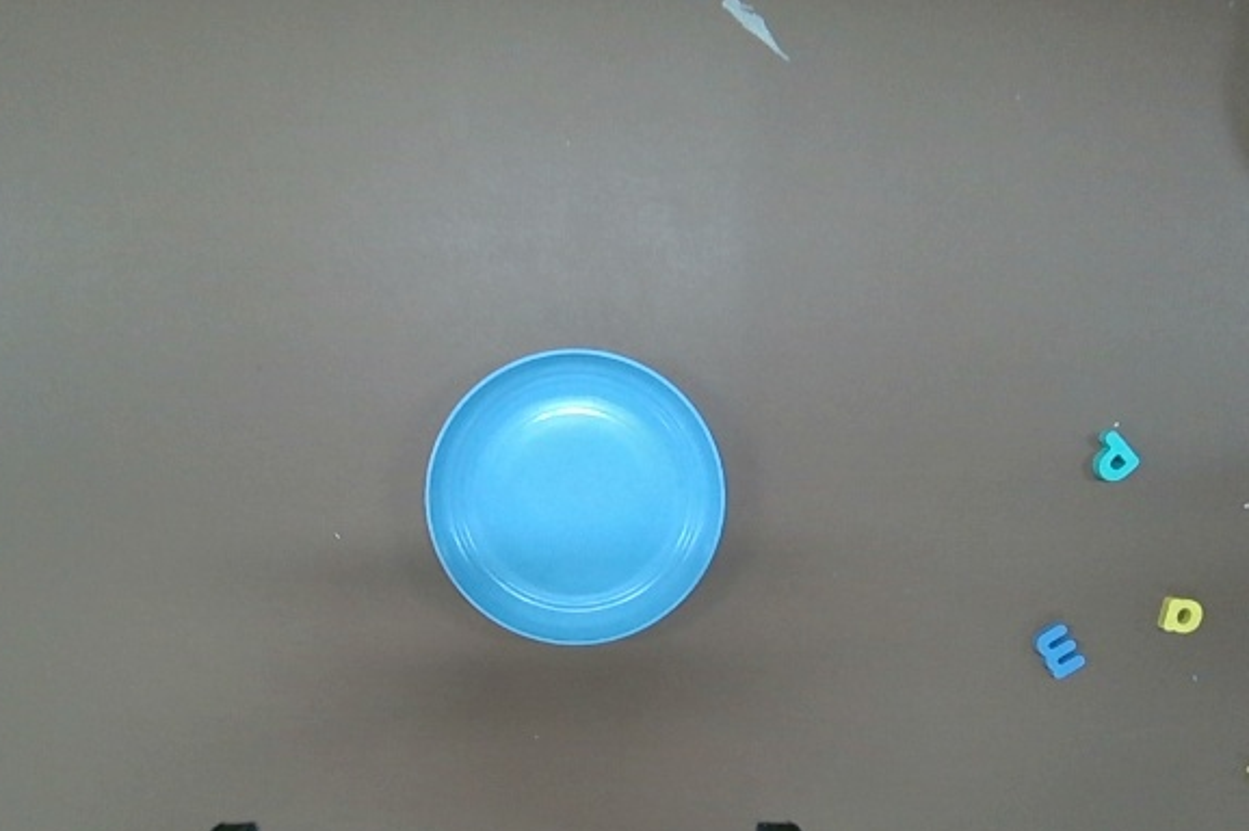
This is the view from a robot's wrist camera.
distance from camera to the blue plate at pixel (x=579, y=498)?
A: 5.5 centimetres B: 26.2 centimetres C: 57.0 centimetres D: 12.0 centimetres
C
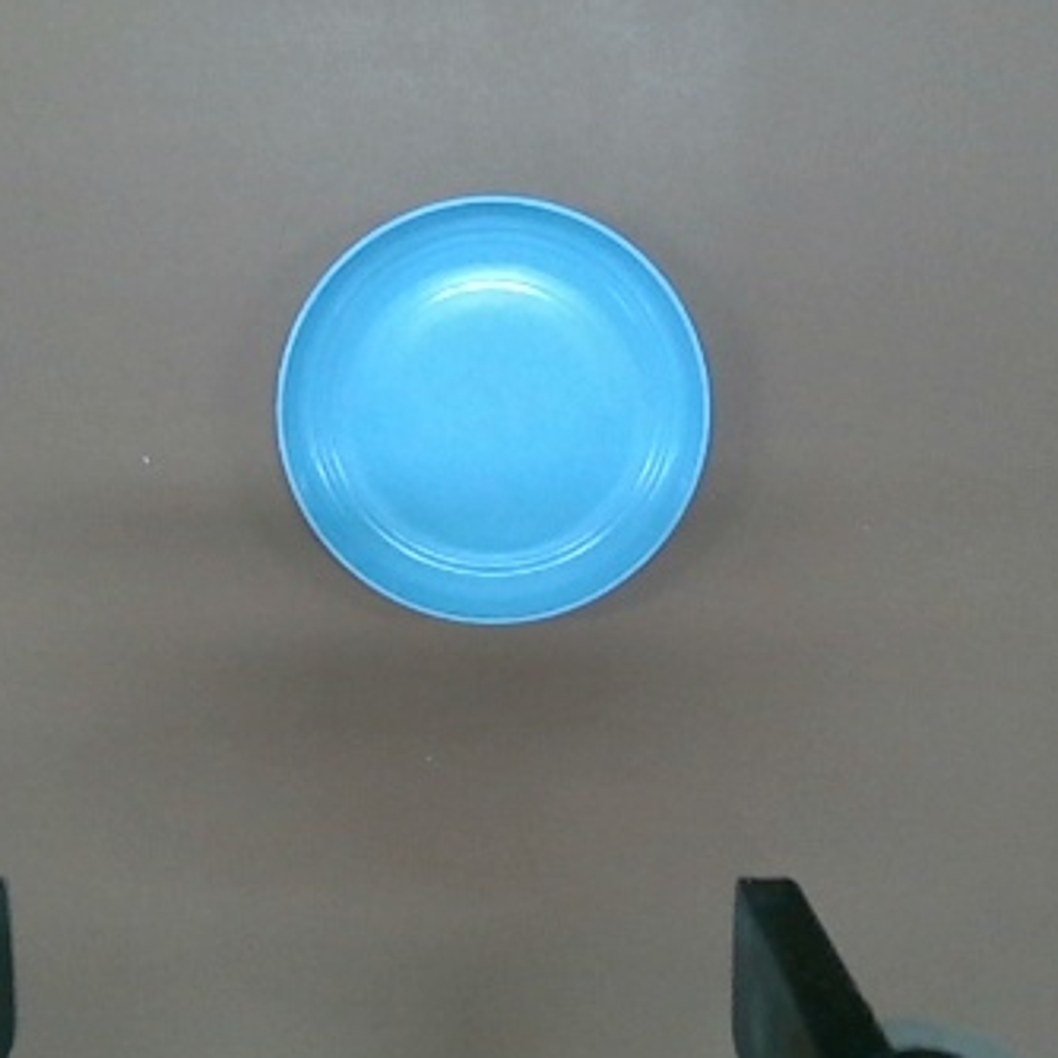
distance from camera to the blue plate at pixel (x=495, y=410)?
A: 28.2 centimetres B: 40.3 centimetres C: 82.5 centimetres D: 57.7 centimetres
D
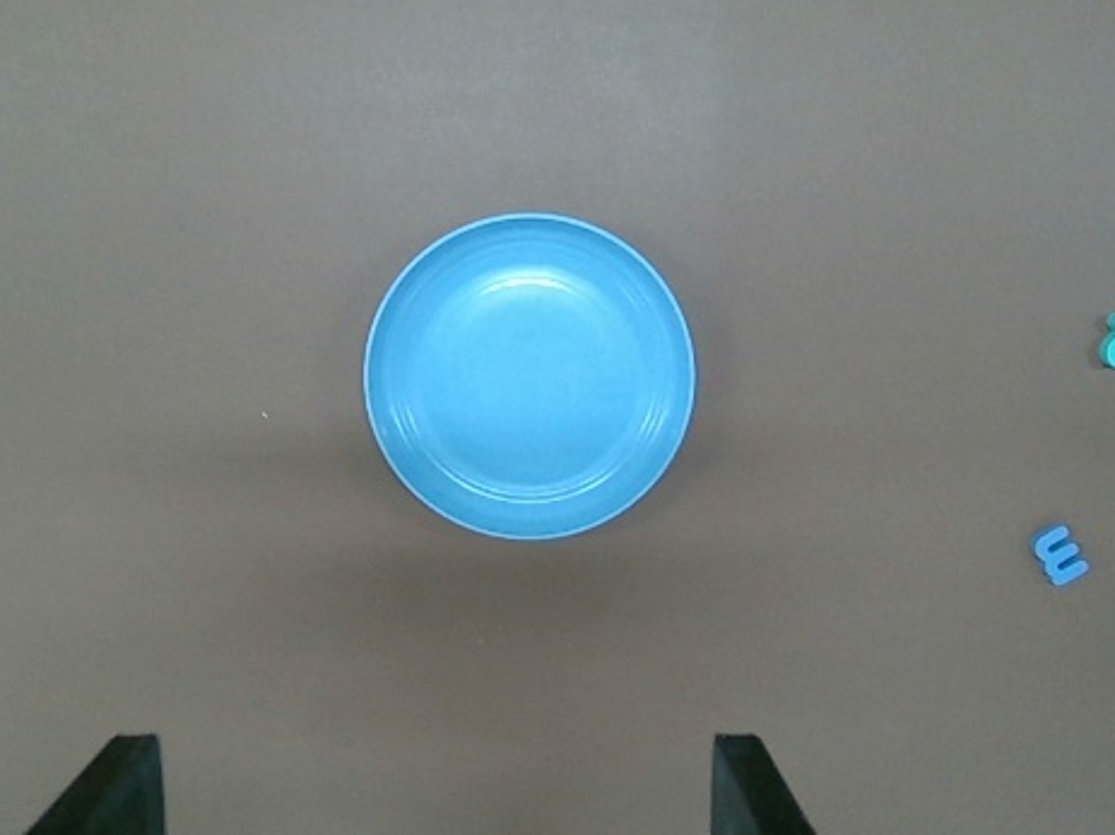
distance from camera to the blue plate at pixel (x=531, y=374)?
A: 29.6 centimetres B: 57.4 centimetres
B
